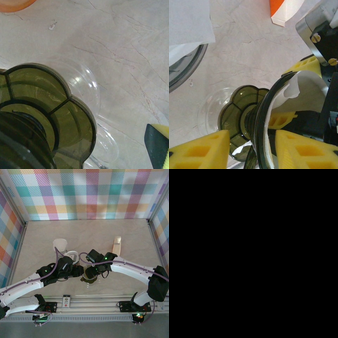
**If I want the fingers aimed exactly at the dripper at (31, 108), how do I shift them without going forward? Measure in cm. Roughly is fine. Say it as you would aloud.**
left three centimetres / up one centimetre

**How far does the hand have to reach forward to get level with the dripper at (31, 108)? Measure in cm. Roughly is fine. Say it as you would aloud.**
one centimetre

